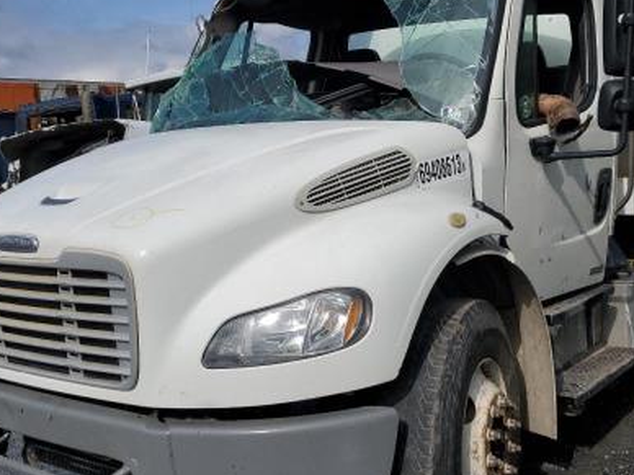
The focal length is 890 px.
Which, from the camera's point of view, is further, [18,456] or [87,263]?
[18,456]

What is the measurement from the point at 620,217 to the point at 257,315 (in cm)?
398

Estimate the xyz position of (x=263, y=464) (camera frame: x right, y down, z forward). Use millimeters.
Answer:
(-160, 691, 2720)

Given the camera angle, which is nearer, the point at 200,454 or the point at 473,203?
the point at 200,454

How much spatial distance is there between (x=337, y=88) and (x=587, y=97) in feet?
4.21

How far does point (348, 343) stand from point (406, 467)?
1.76 feet

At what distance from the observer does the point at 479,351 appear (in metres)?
3.23

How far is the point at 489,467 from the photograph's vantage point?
3.30 metres

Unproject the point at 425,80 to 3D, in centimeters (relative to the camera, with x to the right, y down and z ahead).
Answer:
(48, -69, 389)

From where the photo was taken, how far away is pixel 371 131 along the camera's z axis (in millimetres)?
3558

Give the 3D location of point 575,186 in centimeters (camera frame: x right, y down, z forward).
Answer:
(132, -26, 445)

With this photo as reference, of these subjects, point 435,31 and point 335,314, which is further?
point 435,31

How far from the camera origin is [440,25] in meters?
3.96

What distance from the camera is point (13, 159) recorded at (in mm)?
5814

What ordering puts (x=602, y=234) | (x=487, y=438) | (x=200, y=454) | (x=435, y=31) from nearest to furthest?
(x=200, y=454) → (x=487, y=438) → (x=435, y=31) → (x=602, y=234)

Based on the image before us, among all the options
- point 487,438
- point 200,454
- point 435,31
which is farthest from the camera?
point 435,31

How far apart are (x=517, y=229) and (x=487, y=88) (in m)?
0.65

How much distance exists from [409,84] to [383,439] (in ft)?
5.74

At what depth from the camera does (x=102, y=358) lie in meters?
2.91

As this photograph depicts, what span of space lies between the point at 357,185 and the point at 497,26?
1147 mm

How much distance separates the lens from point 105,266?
280cm

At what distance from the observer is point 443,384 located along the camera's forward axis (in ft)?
9.79

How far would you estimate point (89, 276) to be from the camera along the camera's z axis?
289 centimetres
